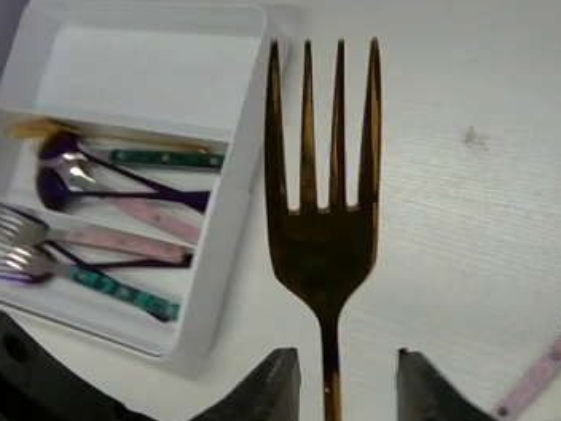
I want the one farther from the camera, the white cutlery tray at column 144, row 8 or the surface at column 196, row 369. the white cutlery tray at column 144, row 8
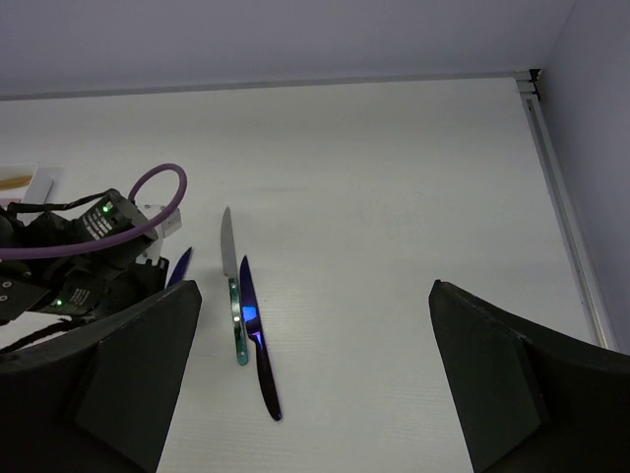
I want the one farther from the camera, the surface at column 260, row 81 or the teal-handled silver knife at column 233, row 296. the surface at column 260, row 81
